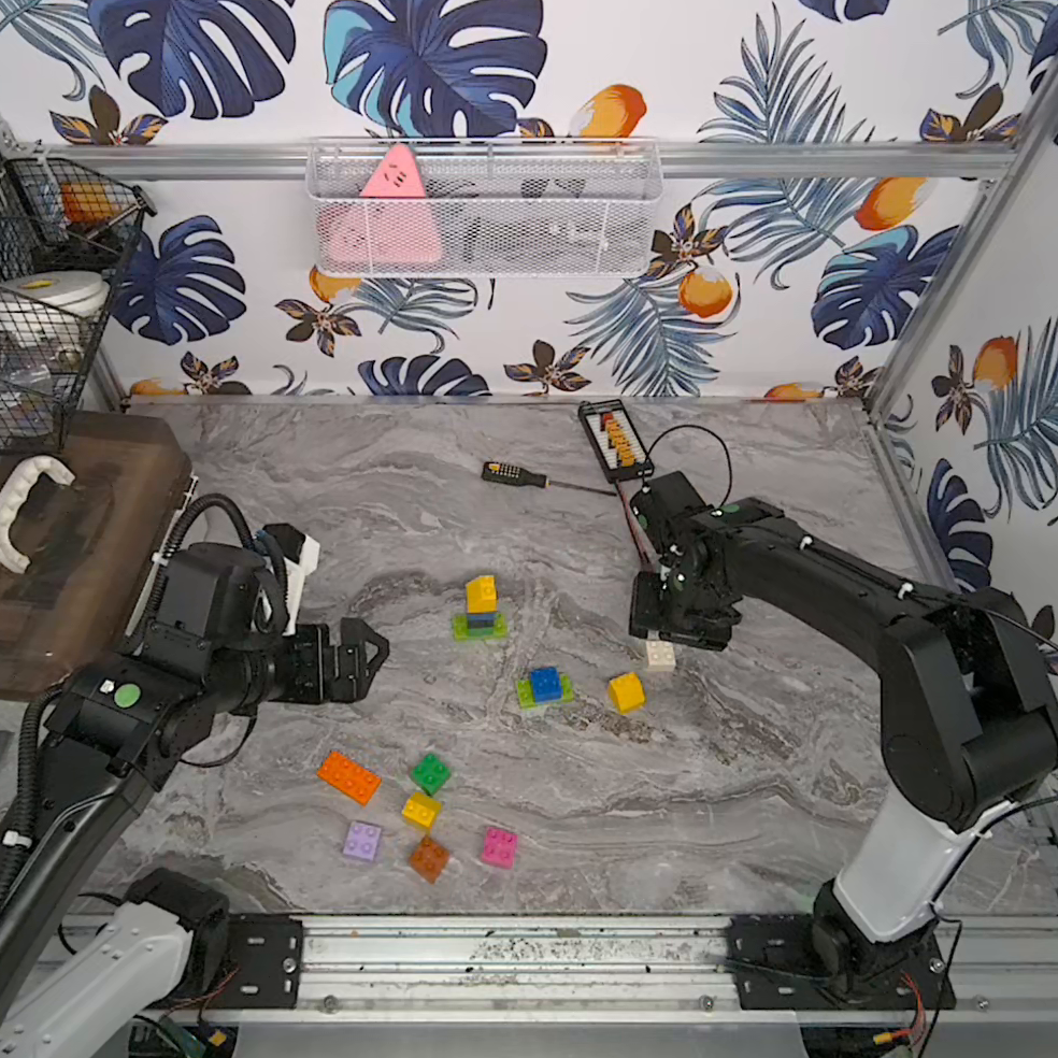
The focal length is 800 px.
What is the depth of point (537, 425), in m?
1.21
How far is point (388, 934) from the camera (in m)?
0.79
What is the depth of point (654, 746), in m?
0.90
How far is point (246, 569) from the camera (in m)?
0.57
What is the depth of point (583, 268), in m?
0.93
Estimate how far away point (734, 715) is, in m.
0.92
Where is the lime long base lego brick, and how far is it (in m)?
(476, 625), 0.984 m
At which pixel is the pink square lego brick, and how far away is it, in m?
(500, 847), 0.817 m
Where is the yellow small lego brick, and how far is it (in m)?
(483, 596), 0.917 m
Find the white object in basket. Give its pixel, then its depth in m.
(36, 310), 0.808 m
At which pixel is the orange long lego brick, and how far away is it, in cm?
(360, 785), 86.2 cm
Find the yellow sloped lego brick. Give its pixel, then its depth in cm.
(423, 811), 82.6 cm
